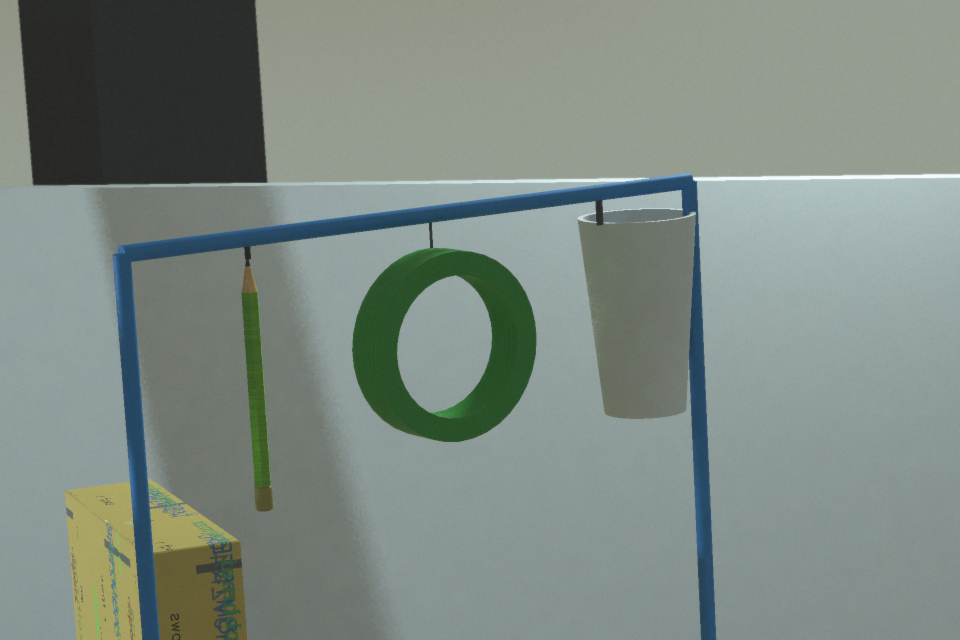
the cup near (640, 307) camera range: 4.9ft
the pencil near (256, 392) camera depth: 4.5ft
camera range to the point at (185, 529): 5.0ft
